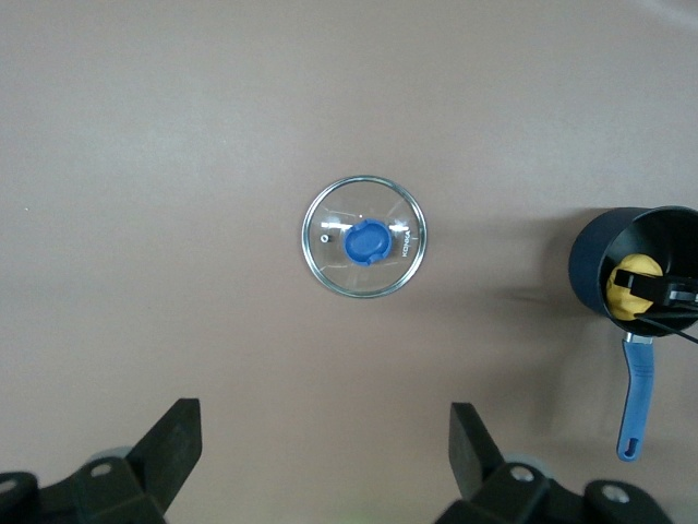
Find the gripper displacement, left-right and up-down in the camera view, that aligns it with the blue knob near (366,239).
right: 2.9 cm and up: 6.3 cm
Need depth of the blue knob near (366,239) from the camera.
~55.1 cm
